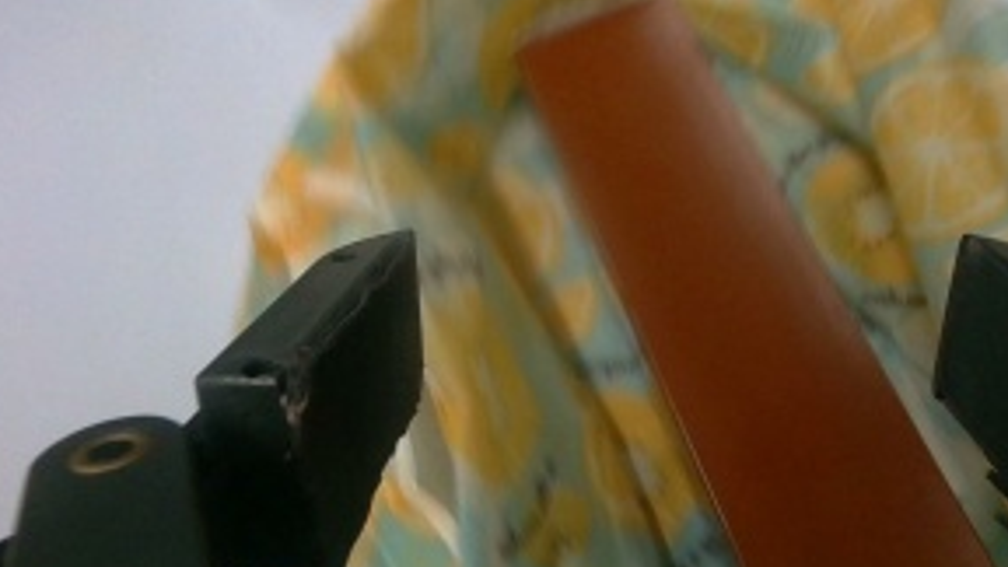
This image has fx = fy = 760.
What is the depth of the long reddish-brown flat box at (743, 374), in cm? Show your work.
Real span: about 4.6 cm
Edge pixels: (678, 412), (848, 316)
Span in pixels = sqrt((848 - 678)^2 + (412 - 316)^2) = 195 px
Distance = focal length * real span / span in pixels = 760 * 4.6 / 195 = 17.9 cm
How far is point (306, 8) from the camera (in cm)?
28.7
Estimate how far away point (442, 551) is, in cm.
18.4
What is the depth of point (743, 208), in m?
0.189
